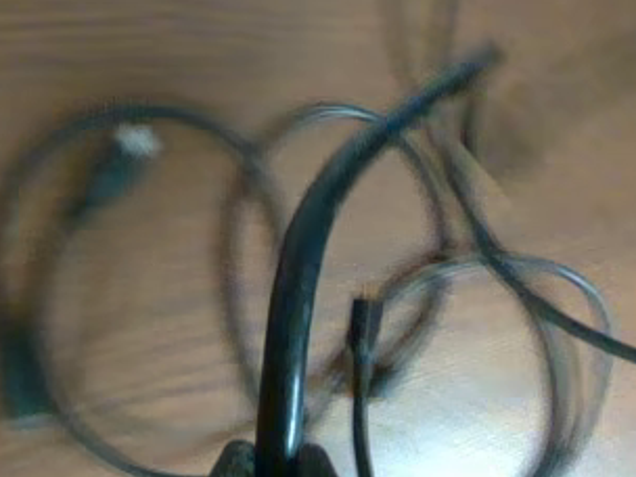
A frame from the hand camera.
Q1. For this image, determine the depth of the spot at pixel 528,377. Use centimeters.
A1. 41.5 centimeters

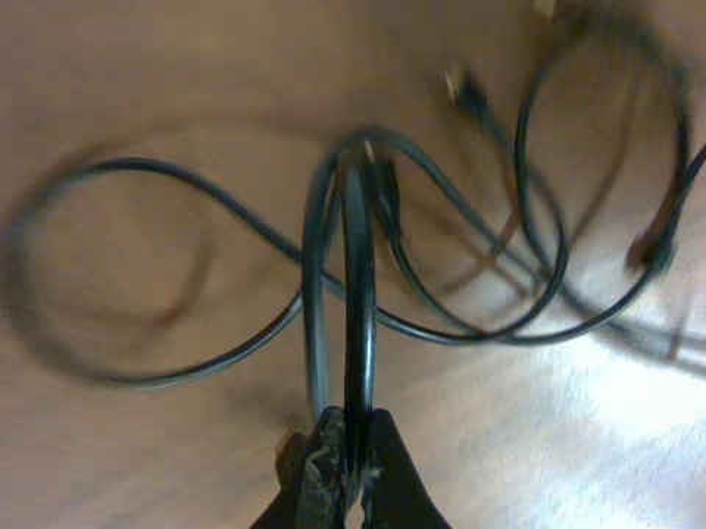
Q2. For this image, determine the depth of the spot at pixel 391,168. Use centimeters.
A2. 25.5 centimeters

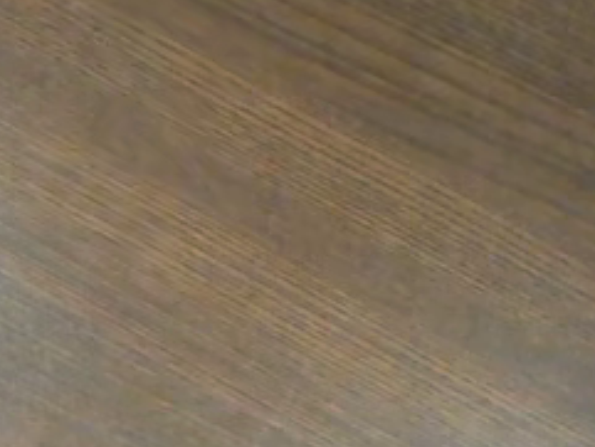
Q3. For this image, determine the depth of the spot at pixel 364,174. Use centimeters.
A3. 25.4 centimeters

